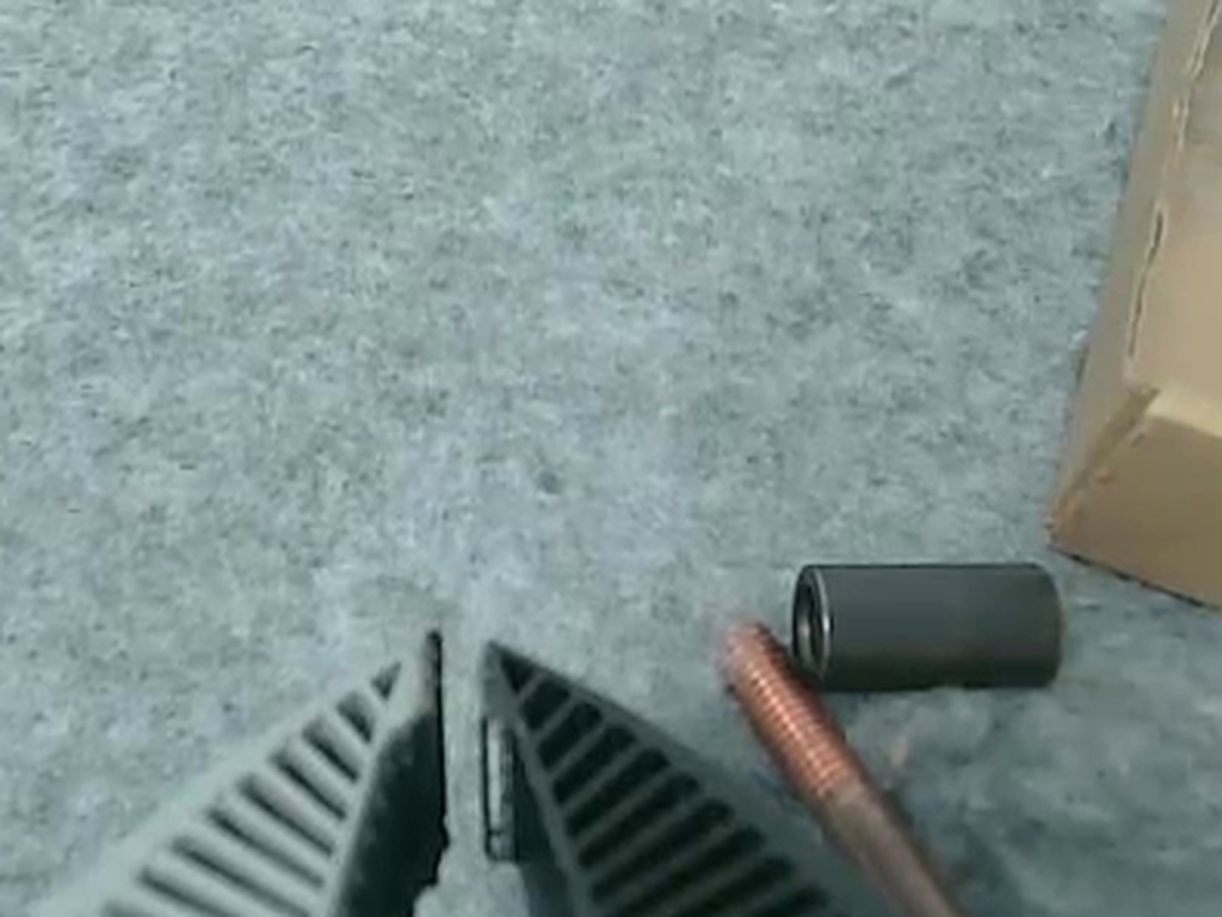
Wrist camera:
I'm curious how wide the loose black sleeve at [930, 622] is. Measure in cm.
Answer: 1.7 centimetres.
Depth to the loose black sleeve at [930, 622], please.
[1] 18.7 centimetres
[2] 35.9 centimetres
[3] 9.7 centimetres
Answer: 1
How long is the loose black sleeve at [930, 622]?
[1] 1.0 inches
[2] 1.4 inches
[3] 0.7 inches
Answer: 2
